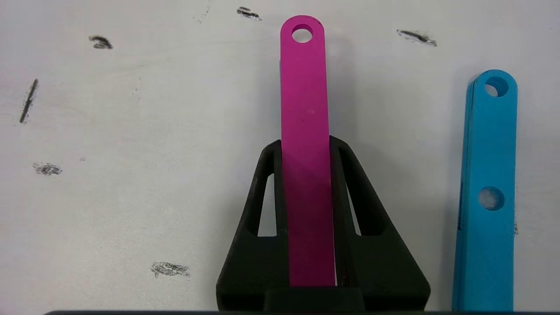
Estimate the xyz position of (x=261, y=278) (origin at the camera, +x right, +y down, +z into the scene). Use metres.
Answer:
(-0.006, 0.032, 0.077)

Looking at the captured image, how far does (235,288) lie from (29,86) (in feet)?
0.565

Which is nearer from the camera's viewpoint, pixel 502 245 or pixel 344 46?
pixel 502 245

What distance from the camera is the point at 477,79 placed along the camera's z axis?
0.420 feet

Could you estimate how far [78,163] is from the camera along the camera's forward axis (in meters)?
0.145

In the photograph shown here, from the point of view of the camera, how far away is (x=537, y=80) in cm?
13.3

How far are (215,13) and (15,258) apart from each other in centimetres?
16.0

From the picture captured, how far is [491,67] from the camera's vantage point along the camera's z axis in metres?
0.137

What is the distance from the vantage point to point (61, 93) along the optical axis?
156 mm

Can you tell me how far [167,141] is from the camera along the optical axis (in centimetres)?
14.3

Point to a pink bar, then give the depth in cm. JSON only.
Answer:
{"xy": [304, 144], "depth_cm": 12.2}

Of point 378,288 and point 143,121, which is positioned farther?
point 143,121

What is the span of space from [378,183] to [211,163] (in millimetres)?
79

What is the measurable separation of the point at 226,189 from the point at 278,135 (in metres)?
0.036

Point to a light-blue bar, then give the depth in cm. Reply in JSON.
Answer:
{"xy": [487, 192], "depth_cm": 12.1}

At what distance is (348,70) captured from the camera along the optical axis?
14.3 centimetres

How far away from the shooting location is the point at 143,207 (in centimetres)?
13.7

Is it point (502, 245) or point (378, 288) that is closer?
point (378, 288)

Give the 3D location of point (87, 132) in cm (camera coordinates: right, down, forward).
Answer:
(-10.2, -1.5, 14.9)
